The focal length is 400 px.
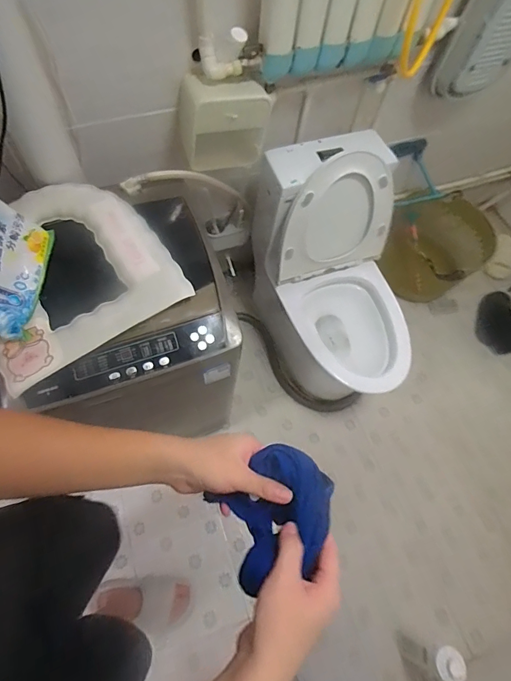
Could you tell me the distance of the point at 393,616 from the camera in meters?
1.35

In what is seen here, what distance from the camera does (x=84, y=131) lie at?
0.92 m

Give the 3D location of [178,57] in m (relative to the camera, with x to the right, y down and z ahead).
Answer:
(-0.185, -0.682, 0.862)

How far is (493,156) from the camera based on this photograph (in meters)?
1.67

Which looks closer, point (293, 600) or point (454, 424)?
point (293, 600)

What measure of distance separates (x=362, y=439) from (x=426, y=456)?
0.24 metres

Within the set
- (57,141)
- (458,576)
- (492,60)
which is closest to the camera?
(57,141)

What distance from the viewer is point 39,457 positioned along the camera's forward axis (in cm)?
41.0

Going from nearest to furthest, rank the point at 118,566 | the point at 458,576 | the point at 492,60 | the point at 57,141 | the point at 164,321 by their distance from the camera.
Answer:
the point at 164,321 → the point at 57,141 → the point at 492,60 → the point at 118,566 → the point at 458,576

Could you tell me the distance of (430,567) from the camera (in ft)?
4.68

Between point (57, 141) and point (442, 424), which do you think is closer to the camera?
point (57, 141)

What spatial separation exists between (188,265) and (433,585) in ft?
4.03

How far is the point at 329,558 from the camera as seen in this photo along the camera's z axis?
44.3cm

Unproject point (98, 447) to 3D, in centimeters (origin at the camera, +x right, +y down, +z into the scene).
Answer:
(-16.7, 10.8, 43.4)

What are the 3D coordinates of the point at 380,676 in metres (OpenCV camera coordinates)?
(0.328, 0.892, 1.280)

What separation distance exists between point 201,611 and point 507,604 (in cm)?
90.6

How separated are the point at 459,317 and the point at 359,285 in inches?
25.65

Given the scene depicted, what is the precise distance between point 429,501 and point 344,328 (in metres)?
0.65

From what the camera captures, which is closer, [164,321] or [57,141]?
[164,321]

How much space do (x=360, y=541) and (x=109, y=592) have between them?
77.4cm

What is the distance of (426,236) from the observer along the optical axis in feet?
5.61

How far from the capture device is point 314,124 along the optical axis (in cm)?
115.2

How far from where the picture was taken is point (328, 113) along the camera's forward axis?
1119mm
